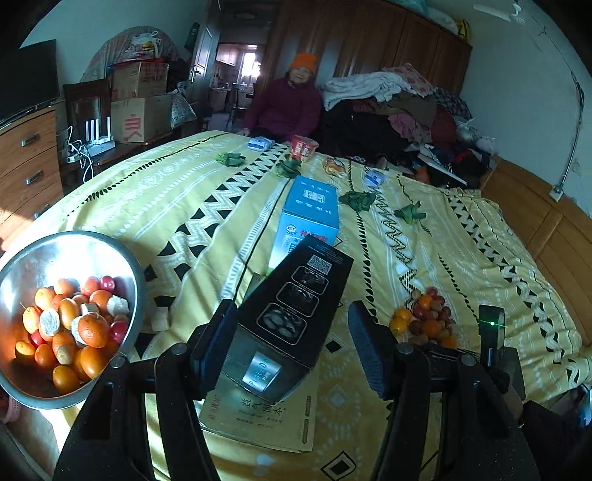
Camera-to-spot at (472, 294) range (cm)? Approximately 49.7 cm.
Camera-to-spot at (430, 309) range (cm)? Approximately 42.0 cm.
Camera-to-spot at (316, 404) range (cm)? Approximately 20.3 cm.
